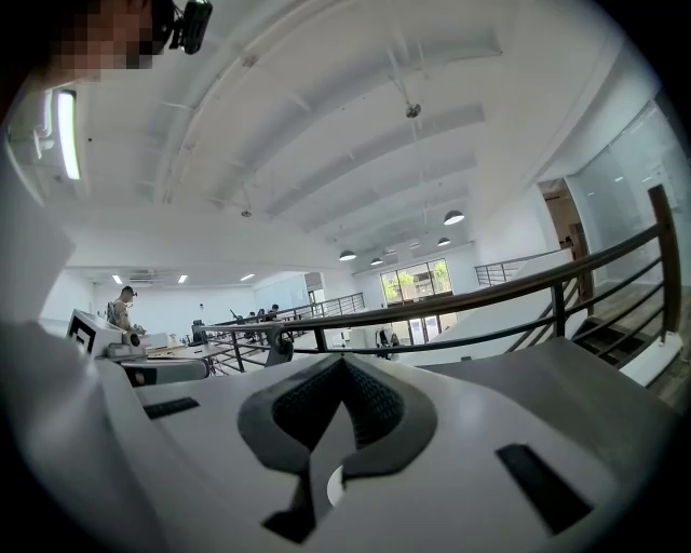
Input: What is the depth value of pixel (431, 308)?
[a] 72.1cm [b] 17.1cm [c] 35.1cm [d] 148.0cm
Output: a
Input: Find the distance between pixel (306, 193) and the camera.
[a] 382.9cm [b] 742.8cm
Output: a
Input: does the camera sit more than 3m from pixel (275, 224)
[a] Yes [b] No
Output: a
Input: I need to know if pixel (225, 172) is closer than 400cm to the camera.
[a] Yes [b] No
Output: a
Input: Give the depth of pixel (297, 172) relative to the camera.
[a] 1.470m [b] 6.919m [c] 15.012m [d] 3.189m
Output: d
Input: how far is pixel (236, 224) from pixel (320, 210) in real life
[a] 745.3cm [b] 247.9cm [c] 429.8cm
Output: b
